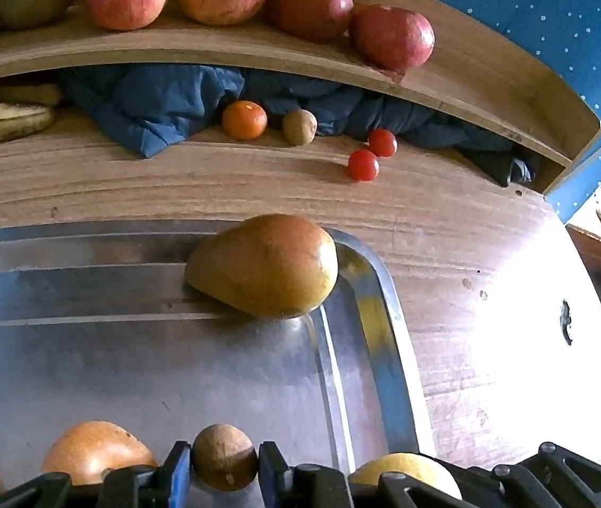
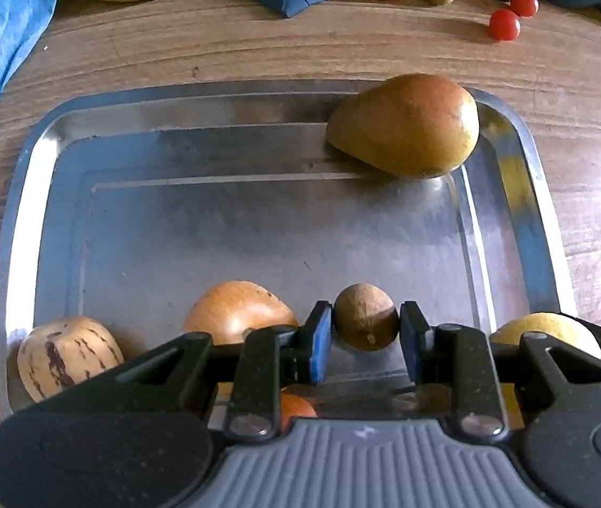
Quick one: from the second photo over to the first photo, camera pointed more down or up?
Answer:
up
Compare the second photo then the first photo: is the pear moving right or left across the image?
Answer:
left
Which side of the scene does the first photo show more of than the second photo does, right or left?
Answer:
right
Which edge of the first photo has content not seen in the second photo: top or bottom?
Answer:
top
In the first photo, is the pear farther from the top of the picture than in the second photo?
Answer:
yes
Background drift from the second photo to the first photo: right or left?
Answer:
left
